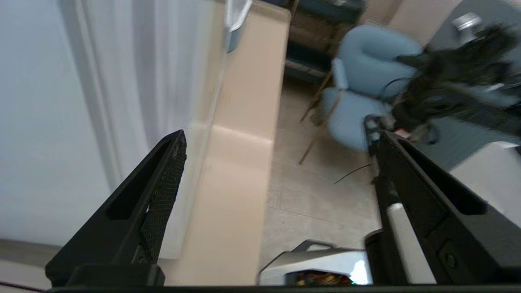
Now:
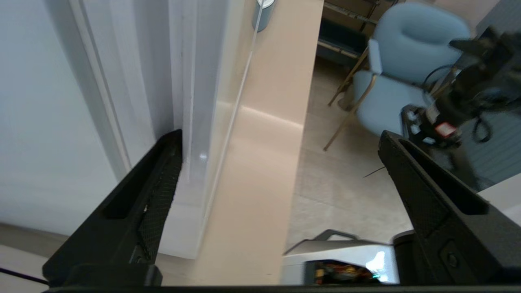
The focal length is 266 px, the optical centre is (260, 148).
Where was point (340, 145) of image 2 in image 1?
[314, 158]
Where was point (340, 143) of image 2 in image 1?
[313, 157]
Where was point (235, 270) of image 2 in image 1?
[213, 270]
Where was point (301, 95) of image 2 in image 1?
[270, 110]
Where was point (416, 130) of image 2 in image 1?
[376, 138]
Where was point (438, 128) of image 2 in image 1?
[394, 135]
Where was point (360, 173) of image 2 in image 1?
[335, 184]
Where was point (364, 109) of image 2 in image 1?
[334, 123]
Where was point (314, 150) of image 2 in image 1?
[290, 164]
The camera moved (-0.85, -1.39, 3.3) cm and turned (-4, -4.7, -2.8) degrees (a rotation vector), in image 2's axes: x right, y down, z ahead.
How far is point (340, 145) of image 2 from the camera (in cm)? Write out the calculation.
In image 1: (314, 158)
Lens distortion: small
With the camera's turn undone = (314, 158) rotated by (4, 4.7, 2.8) degrees = (337, 143)
Disparity in x = 337 - 340 = -3 px, too small to triangulate
Estimated depth: about 185.2 cm
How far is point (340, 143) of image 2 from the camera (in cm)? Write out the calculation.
In image 1: (313, 157)
Lens distortion: small
With the camera's turn undone = (313, 157) rotated by (4, 4.7, 2.8) degrees = (336, 142)
Disparity in x = 336 - 340 = -4 px, too small to triangulate
Estimated depth: about 185.4 cm
